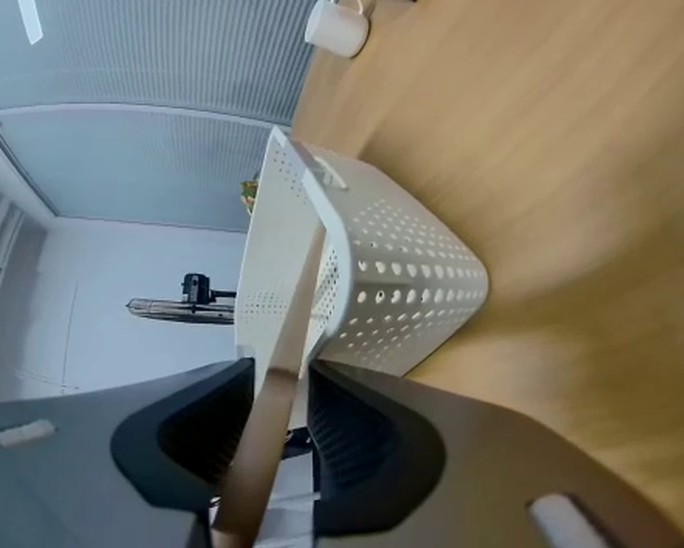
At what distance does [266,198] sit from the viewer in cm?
27.9

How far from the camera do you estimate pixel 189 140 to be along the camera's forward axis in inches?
32.24

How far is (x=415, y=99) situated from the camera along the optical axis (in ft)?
0.71

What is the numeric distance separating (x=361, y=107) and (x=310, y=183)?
26.0cm

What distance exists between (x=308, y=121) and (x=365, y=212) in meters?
0.50

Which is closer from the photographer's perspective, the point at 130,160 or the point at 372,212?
the point at 372,212

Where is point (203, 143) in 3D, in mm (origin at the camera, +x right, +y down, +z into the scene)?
(-624, -612, 859)

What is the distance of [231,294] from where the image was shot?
1.26m

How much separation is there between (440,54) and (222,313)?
4.255ft

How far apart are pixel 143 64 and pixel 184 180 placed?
0.70 meters

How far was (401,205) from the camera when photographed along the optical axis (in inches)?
6.48

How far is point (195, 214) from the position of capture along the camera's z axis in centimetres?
140.0

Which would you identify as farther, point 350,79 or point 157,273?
point 157,273

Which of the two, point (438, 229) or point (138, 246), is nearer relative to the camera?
point (438, 229)

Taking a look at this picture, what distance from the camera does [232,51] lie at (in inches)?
20.62

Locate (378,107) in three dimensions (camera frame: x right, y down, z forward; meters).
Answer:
(0.057, -0.216, 0.270)

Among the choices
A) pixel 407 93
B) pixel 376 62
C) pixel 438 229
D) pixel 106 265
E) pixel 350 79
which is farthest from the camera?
pixel 106 265

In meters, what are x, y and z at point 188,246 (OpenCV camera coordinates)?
(-1.178, -0.195, 1.541)

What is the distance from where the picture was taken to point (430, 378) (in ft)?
0.67

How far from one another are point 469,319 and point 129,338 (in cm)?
196.3

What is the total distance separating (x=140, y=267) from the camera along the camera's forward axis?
52.86 inches

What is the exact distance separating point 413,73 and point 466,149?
0.413ft

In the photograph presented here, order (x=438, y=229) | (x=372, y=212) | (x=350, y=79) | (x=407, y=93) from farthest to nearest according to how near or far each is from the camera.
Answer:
(x=350, y=79) > (x=407, y=93) > (x=438, y=229) > (x=372, y=212)
